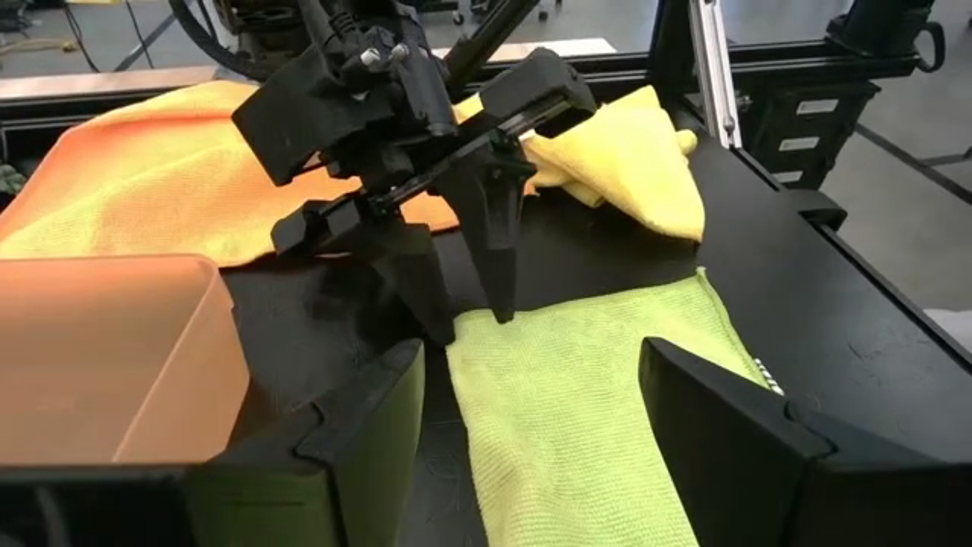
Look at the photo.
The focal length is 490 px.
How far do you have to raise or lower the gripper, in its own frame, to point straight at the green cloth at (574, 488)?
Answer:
Move 0.091 meters down.
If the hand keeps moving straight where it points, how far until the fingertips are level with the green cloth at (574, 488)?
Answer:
I'd say 0.060 meters.
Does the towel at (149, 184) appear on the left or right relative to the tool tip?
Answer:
The towel at (149, 184)? left.
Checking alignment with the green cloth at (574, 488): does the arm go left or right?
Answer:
Right, I think.
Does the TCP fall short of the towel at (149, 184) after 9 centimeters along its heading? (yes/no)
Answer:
Yes.
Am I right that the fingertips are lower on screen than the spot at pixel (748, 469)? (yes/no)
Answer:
No.
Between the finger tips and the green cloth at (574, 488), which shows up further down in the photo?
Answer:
The green cloth at (574, 488) is further down in the photo.
